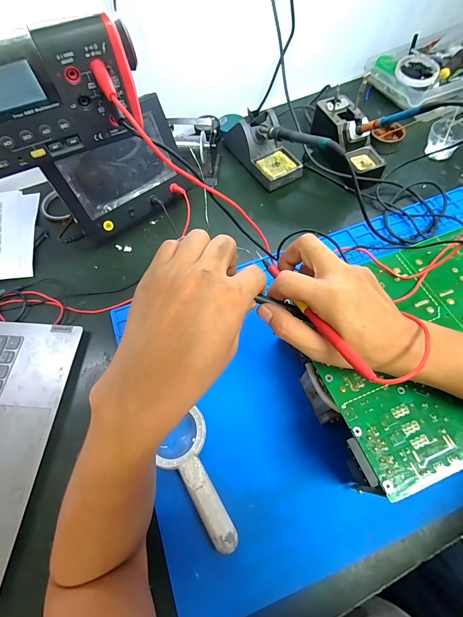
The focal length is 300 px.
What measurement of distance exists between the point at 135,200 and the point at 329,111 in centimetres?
40.5

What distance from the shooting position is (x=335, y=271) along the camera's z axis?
24.3 centimetres

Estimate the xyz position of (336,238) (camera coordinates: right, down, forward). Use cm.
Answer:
(18.3, -12.2, 51.9)

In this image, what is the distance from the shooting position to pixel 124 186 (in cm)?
48.2

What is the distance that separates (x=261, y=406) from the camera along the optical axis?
394 millimetres

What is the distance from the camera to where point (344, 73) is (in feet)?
2.485

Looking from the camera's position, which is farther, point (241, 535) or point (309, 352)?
point (241, 535)

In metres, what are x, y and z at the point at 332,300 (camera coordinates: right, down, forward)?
(0.078, -0.006, 0.230)

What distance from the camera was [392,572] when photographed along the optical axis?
315 mm

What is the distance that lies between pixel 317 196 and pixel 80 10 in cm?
50.7

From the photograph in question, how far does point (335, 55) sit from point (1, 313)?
3.048 feet

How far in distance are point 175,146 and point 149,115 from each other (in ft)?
0.198

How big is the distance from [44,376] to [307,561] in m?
0.396

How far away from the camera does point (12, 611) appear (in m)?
0.317

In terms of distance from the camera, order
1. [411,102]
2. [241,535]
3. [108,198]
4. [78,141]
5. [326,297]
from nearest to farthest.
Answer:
1. [326,297]
2. [78,141]
3. [241,535]
4. [108,198]
5. [411,102]

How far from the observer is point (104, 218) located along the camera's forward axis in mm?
487

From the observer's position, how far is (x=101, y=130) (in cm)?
25.8

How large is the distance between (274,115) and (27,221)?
0.508 meters

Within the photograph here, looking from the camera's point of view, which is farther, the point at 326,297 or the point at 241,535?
the point at 241,535

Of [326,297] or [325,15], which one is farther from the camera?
[325,15]

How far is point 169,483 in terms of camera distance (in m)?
0.352

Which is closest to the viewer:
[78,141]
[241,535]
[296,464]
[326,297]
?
[326,297]

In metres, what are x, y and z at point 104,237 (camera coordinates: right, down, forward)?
(-0.213, -0.120, 0.500)
